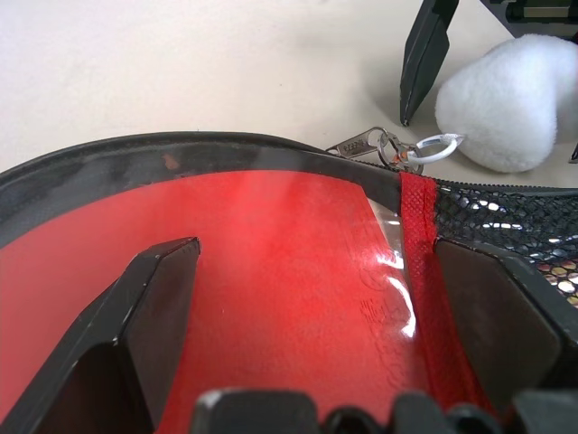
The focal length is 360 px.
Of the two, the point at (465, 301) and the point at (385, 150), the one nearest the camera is the point at (465, 301).
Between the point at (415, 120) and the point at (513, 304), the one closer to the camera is the point at (513, 304).
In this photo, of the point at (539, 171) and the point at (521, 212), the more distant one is the point at (539, 171).
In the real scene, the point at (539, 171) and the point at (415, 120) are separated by 6 centimetres, point to point.
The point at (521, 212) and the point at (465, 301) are 5 centimetres apart.
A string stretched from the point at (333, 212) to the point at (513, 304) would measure 6 centimetres.
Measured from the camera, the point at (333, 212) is 12 centimetres away.
